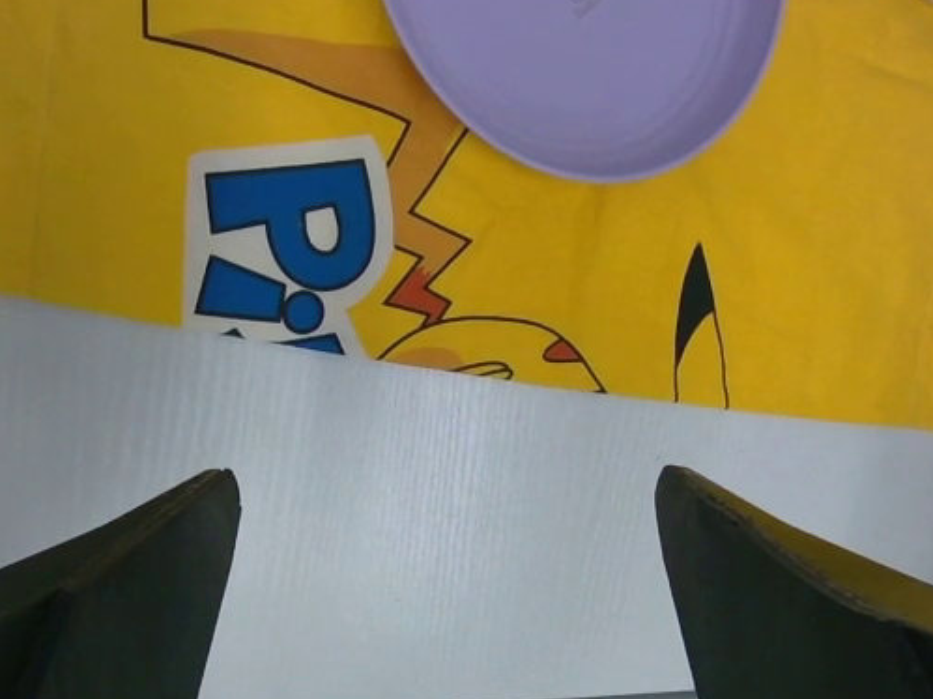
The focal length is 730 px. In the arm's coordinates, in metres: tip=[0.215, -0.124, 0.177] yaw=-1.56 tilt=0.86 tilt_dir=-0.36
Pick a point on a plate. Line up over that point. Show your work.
Plate: at (580, 40)
Going straight down, the gripper lands at: (294, 409)
Error right in the picture ~ 0.128 m
Error up in the picture ~ 0.160 m
Picture right, in the arm's axes = (cos(yaw), sin(yaw)) = (cos(-1.56), sin(-1.56)) = (0.011, -1.000)
Picture up, in the arm's axes = (-sin(yaw), cos(yaw)) = (1.000, 0.011)
Move = error right * picture right + error up * picture up = 0.128 * (0.011, -1.000) + 0.160 * (1.000, 0.011) = (0.161, -0.126) m
New position = tip + move = (0.215, -0.124) + (0.161, -0.126) = (0.376, -0.250) m
Length of the move = sqrt(0.161**2 + (-0.126)**2) = 0.204 m
Lined up already (within 0.02 m)? 0.204 >= 0.02, so no
